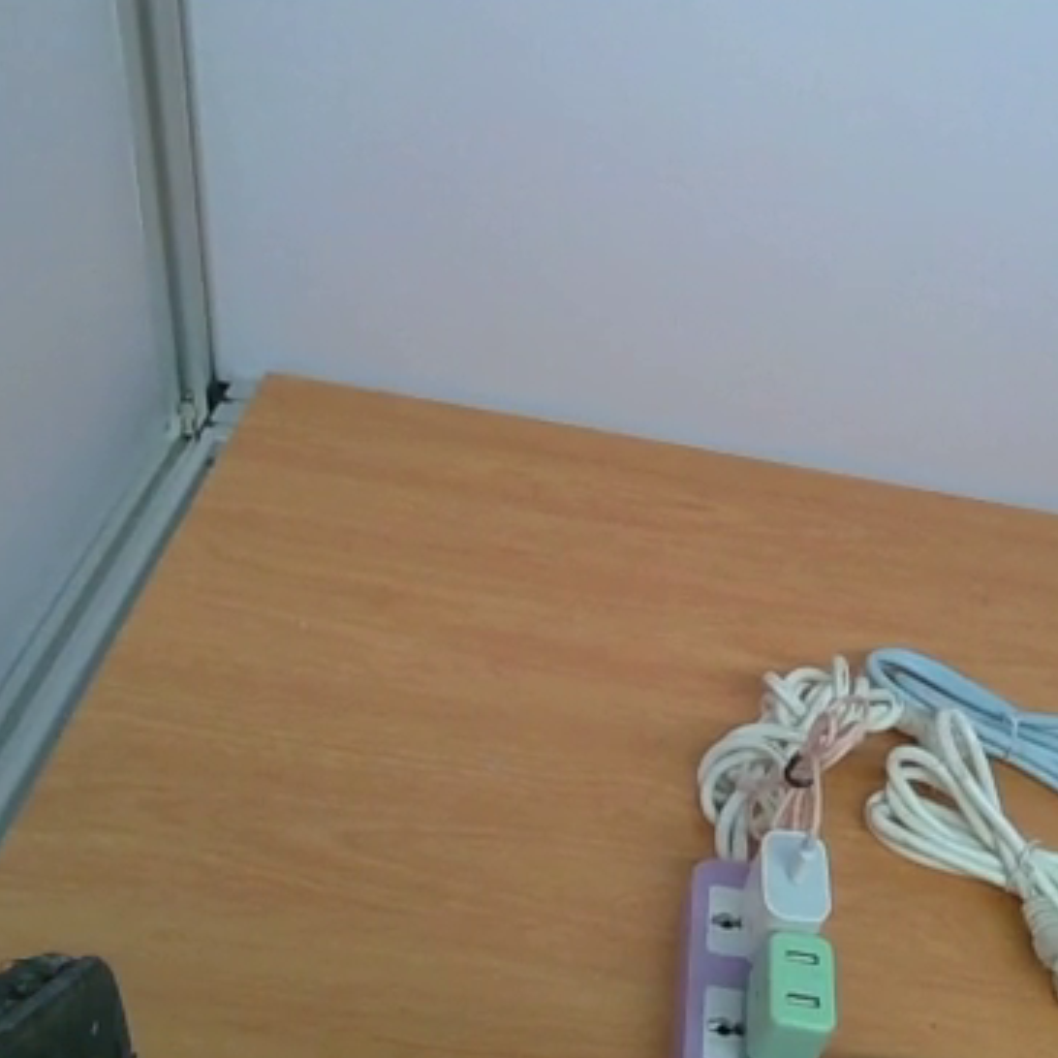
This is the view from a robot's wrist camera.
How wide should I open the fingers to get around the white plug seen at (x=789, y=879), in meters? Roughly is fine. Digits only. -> 0.03
